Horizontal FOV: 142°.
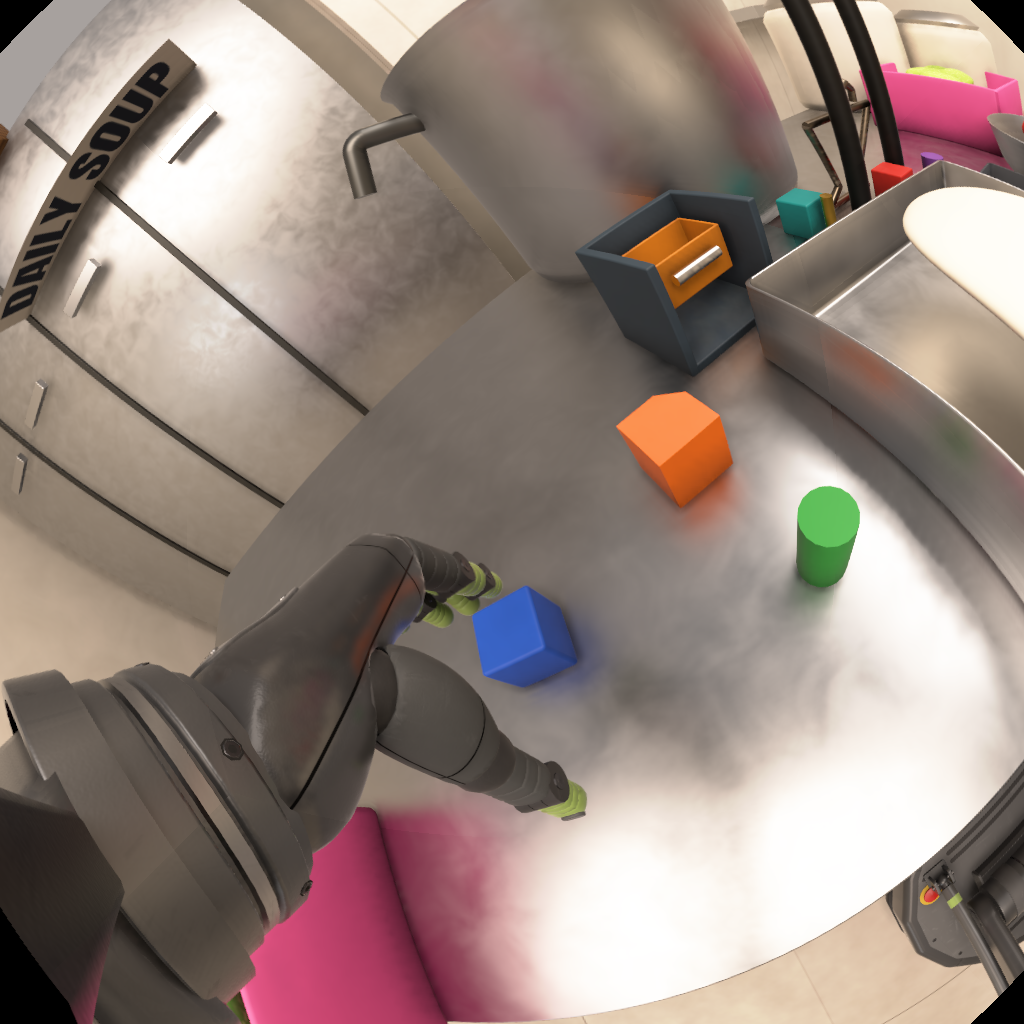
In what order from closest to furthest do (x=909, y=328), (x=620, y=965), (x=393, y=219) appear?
(x=620, y=965)
(x=909, y=328)
(x=393, y=219)

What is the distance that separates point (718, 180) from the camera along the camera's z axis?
0.34 metres

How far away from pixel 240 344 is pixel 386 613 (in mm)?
1410

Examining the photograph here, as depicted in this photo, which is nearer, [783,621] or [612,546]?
[783,621]

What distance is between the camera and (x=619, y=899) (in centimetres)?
16.9

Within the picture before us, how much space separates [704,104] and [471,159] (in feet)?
1.01

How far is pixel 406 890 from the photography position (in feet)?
0.78

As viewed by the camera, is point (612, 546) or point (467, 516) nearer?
point (612, 546)

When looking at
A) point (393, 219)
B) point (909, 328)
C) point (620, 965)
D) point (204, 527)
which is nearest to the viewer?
point (620, 965)

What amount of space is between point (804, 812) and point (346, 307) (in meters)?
1.47

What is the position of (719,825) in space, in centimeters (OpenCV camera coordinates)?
(11.8, 17.9, 16.8)

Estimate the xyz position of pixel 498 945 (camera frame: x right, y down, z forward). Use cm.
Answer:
(-1.0, 31.0, 17.9)

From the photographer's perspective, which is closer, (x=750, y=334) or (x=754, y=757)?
(x=754, y=757)

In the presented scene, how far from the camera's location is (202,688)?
0.186 feet

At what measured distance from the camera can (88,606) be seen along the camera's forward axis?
1179 mm

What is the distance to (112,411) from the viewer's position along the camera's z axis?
0.97 metres

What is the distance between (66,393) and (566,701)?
72.42 inches

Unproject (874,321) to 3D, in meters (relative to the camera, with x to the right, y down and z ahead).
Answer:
(0.325, -0.171, 0.242)

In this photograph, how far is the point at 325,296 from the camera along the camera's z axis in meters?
1.09

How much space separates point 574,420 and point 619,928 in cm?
43.0

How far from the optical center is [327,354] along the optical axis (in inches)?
47.89

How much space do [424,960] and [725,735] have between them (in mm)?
308

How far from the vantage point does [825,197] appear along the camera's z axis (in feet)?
0.89
